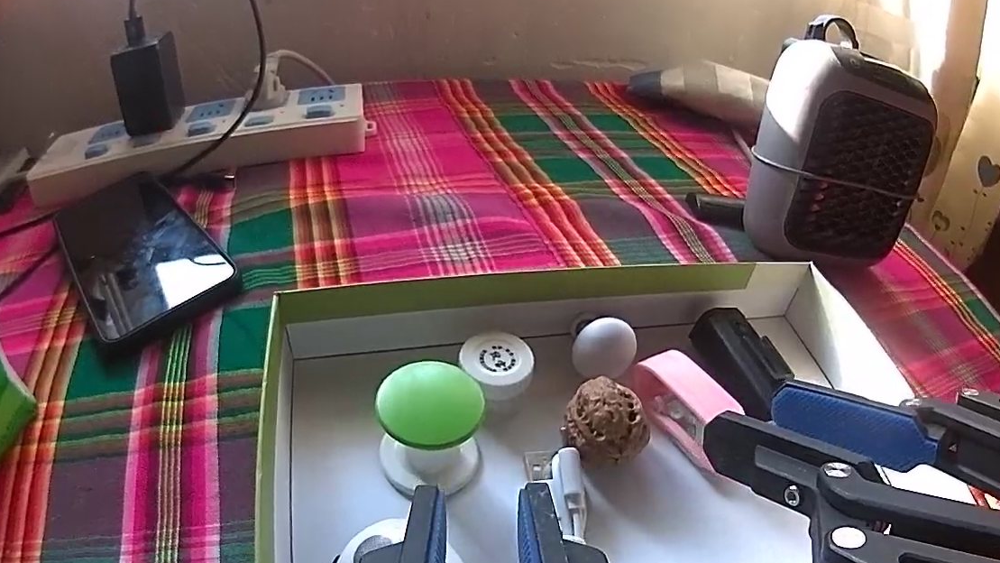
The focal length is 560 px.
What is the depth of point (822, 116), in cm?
22.3
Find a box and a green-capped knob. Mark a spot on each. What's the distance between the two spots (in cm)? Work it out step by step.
Box: at (687, 538), depth ≈ 17.2 cm
Green-capped knob: at (426, 403), depth ≈ 16.5 cm
Gap across the image ≈ 9.8 cm
Depth gap = 17.2 - 16.5 = 0.7 cm
Total distance = √(gap across the image² + depth gap²) = √(9.8² + 0.7²) = 9.8 cm
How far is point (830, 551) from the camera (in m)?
0.08
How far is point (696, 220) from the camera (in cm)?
31.6
